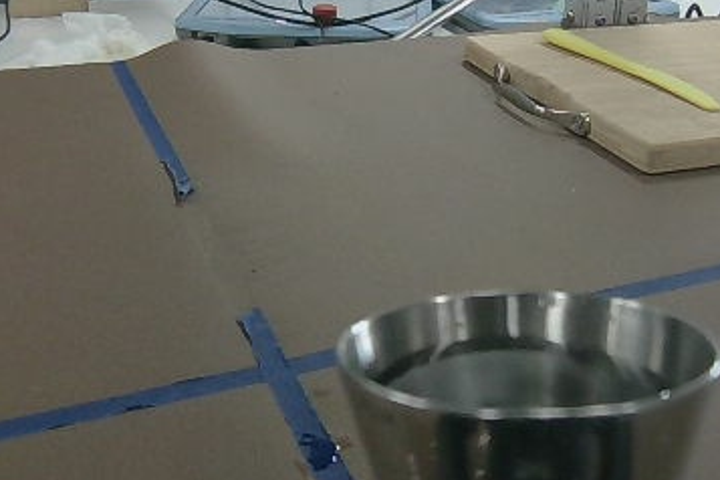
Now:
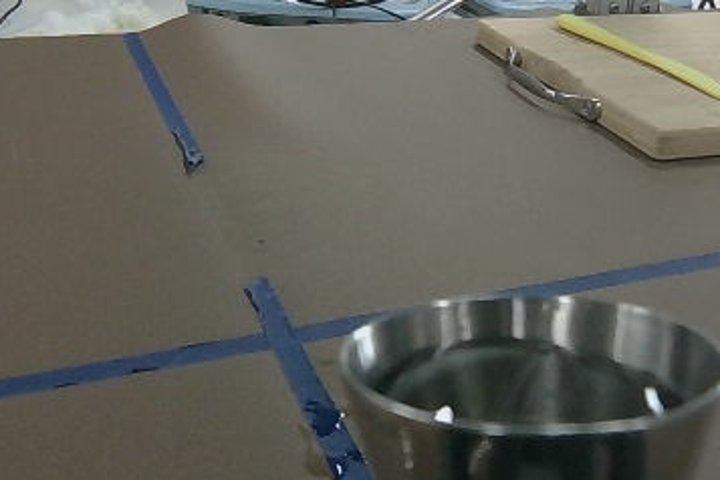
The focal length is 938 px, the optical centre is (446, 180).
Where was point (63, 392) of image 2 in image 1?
[57, 433]
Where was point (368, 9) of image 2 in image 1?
[356, 27]
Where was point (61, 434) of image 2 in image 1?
[56, 477]
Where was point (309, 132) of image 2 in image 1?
[299, 157]
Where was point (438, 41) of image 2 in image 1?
[427, 59]
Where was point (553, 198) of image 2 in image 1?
[545, 217]
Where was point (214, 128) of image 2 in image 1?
[204, 156]
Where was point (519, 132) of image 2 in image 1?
[509, 149]
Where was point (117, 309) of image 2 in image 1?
[110, 346]
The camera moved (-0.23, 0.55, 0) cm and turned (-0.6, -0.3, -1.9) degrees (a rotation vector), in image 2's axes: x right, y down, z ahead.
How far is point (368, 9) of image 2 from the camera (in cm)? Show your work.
In image 1: (356, 27)
Lens distortion: small
Without the rotation = (356, 27) rotated by (0.6, 0.3, 1.9) degrees = (366, 14)
Disparity in y = 14 - 9 = 5 px, too small to triangulate
Depth: about 106.5 cm
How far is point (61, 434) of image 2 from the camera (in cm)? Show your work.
In image 1: (56, 477)
Lens distortion: small
Without the rotation = (56, 477) rotated by (0.6, 0.3, 1.9) degrees = (54, 453)
Disparity in y = 453 - 434 = 19 px
Pixels from centre = 453 - 180 = 273 px
Depth = (focal length * move down - pixels from centre * move ahead) / disparity = (938 * 0.55 - 273 * 0) / 19 = (515.9 - 0) / 19 = 515.9 / 19 = 27.2 cm
